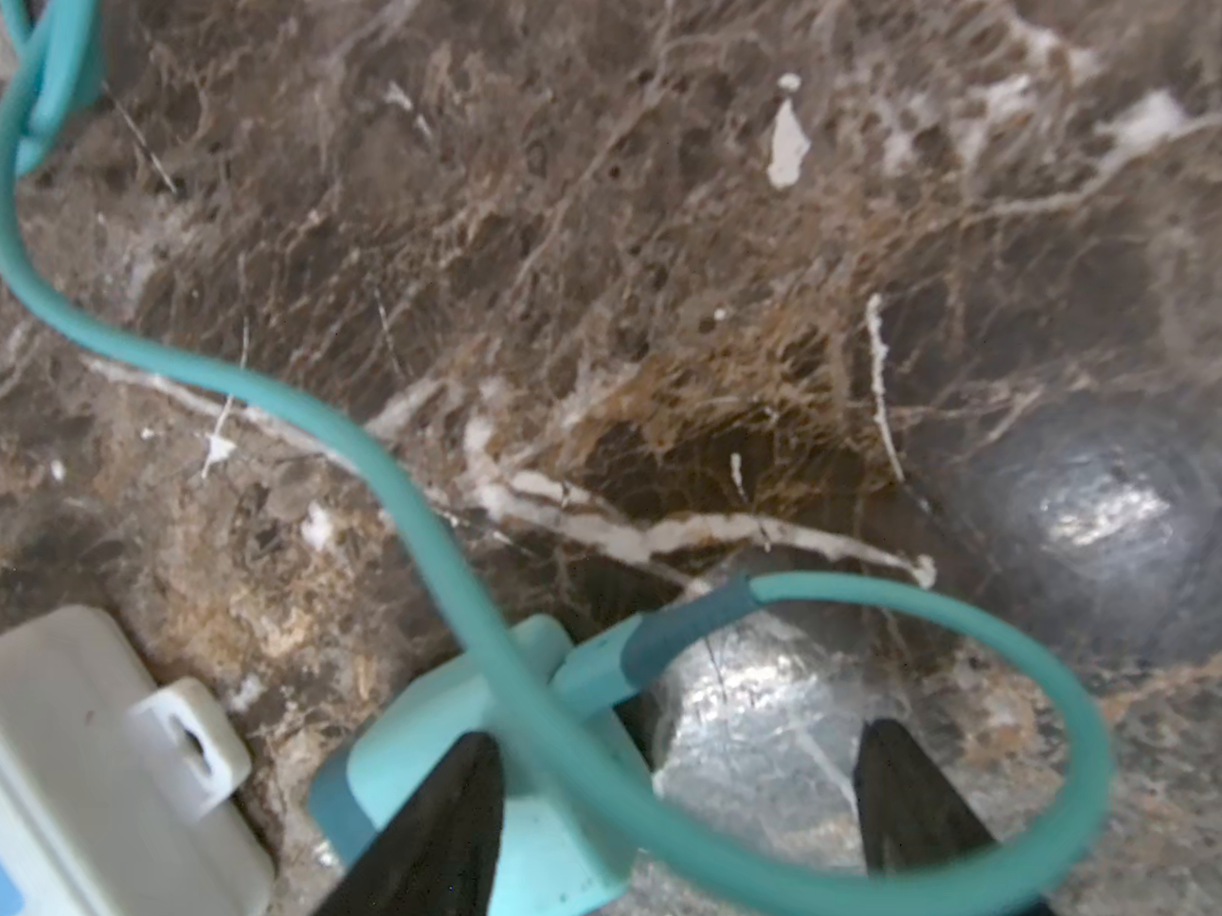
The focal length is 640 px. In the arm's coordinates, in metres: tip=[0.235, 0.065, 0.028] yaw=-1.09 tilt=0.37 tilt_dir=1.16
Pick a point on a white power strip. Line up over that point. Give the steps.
White power strip: pixel (24, 828)
Where the gripper would land: (712, 674)
Error right in the picture ≈ -0.125 m
Error up in the picture ≈ -0.030 m
Picture right, in the arm's axes = (cos(yaw), sin(yaw)) = (cos(-1.09), sin(-1.09)) = (0.462, -0.887)
Picture up, in the arm's axes = (-sin(yaw), cos(yaw)) = (0.887, 0.462)
Move = error right * picture right + error up * picture up = -0.125 * (0.462, -0.887) + (-0.030) * (0.887, 0.462) = (-0.084, 0.097) m
Target = tip + move = (0.235, 0.065) + (-0.084, 0.097) = (0.151, 0.162) m
Length of the move = sqrt((-0.084)^2 + 0.097^2) = 0.128 m
Lined up before the move (within 0.02 m)? 0.128 >= 0.02, so no
